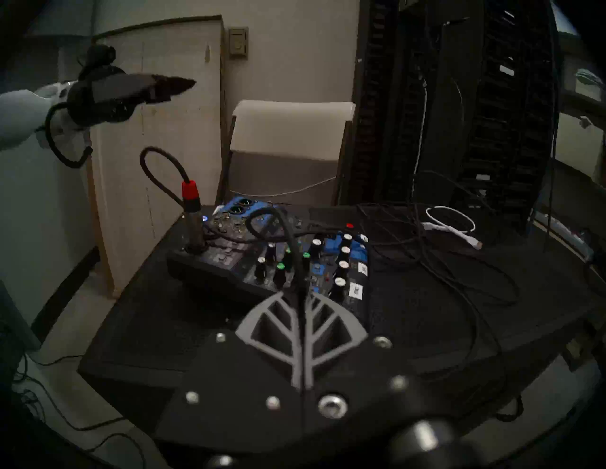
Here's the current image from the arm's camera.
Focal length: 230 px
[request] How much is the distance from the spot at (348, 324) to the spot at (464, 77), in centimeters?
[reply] approx 55.2 cm
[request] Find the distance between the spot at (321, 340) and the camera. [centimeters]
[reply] That's 8.3 cm.
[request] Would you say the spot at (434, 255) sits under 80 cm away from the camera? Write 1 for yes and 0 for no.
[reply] 1
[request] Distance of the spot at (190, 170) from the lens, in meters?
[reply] 0.962 m or so.
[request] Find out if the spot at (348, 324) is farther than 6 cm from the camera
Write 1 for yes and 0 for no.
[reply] 1
